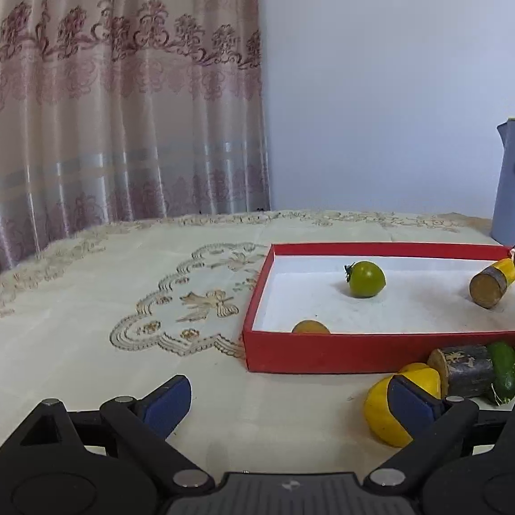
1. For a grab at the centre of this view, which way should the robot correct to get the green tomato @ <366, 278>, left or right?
Right.
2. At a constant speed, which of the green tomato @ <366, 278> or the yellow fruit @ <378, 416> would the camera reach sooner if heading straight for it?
The yellow fruit.
